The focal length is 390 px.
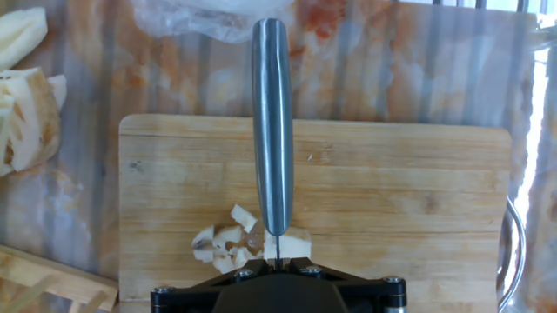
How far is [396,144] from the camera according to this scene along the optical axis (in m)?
0.341

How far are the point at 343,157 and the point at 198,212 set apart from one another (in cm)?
13.2

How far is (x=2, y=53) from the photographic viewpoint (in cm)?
31.4

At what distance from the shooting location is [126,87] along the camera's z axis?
33.8cm

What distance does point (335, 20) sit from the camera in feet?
1.135

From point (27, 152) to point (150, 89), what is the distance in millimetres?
106

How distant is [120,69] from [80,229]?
14.4cm

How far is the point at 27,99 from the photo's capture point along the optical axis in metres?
0.291

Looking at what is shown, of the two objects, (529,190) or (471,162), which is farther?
(529,190)

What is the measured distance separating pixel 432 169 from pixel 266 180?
22.6 centimetres

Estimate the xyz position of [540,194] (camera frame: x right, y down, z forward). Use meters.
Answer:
(0.244, 0.031, 0.372)

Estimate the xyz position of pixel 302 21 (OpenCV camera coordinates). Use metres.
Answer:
(0.018, -0.123, 0.344)

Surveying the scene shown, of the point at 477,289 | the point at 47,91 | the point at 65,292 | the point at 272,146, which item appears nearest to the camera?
the point at 272,146

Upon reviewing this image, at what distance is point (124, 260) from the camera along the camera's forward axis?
0.332m

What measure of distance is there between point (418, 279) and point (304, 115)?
0.178 metres

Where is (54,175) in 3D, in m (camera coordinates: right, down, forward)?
(-0.196, 0.011, 0.339)

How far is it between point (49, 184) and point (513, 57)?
1.406ft

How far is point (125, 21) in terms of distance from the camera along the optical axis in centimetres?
33.3

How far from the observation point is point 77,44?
0.332m

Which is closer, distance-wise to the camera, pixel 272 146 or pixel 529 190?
pixel 272 146

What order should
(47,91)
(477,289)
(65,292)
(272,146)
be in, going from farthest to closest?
(477,289)
(65,292)
(47,91)
(272,146)

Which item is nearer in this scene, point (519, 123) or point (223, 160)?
point (223, 160)

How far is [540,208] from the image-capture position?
1.223 feet
